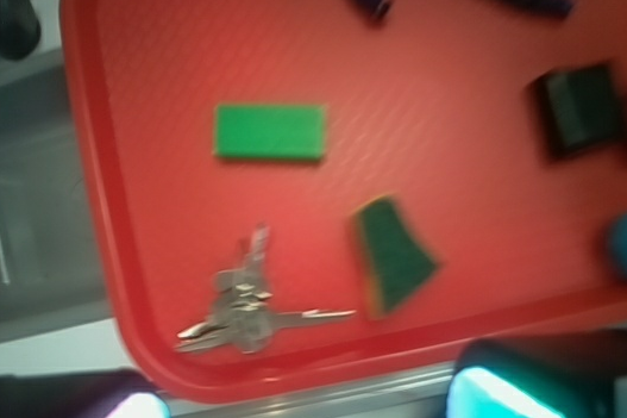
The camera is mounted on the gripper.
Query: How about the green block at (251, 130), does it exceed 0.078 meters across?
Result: No
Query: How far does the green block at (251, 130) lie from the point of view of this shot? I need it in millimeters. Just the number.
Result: 236
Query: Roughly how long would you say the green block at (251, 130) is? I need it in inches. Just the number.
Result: 2.6
